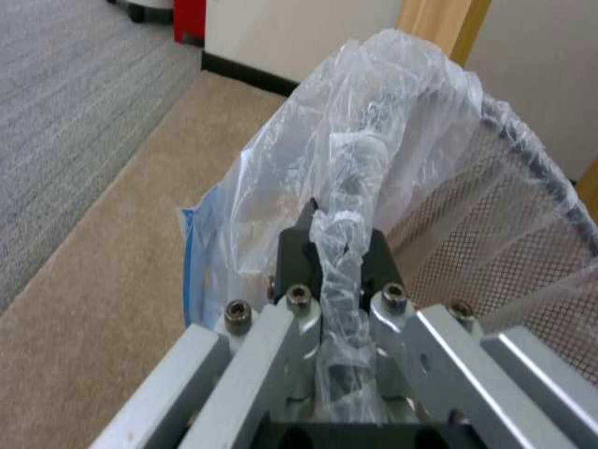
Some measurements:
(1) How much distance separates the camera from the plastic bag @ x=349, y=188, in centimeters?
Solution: About 11.1 cm
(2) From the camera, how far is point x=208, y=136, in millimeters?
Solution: About 813 mm
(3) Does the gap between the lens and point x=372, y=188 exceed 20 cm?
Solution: No
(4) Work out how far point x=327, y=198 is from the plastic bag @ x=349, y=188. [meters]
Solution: About 0.008 m
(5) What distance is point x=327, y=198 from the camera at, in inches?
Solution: About 4.5 in
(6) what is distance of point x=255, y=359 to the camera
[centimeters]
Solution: About 7.0 cm
